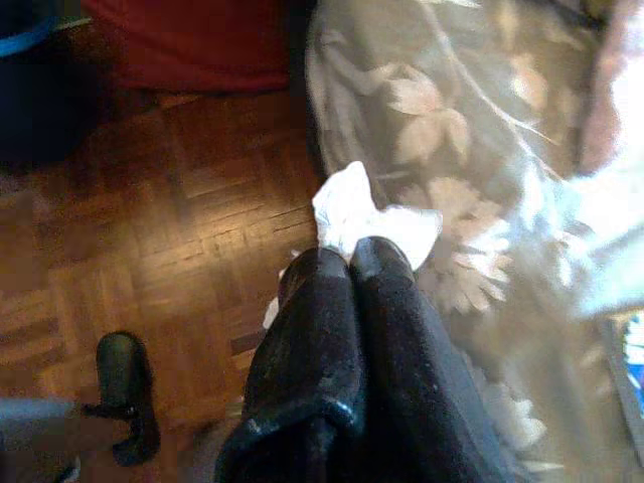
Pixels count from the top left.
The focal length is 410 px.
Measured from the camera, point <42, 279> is 64.4cm away.
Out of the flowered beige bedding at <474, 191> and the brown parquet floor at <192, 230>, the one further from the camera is the brown parquet floor.
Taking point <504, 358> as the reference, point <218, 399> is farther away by 34.8cm.
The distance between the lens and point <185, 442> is 64.3cm.
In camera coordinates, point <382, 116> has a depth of 32.3cm.
